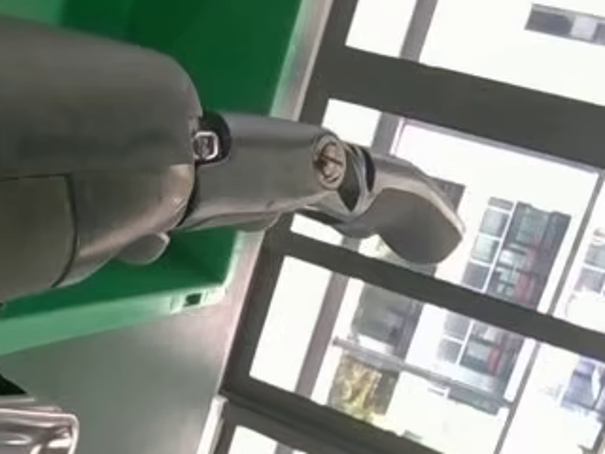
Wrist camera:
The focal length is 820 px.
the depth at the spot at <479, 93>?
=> 231.3 cm
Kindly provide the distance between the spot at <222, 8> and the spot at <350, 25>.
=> 195.8 cm
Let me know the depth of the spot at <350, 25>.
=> 241.9 cm
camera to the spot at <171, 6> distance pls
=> 52.1 cm
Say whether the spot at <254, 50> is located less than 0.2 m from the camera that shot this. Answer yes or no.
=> no
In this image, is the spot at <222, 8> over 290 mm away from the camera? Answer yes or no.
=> yes
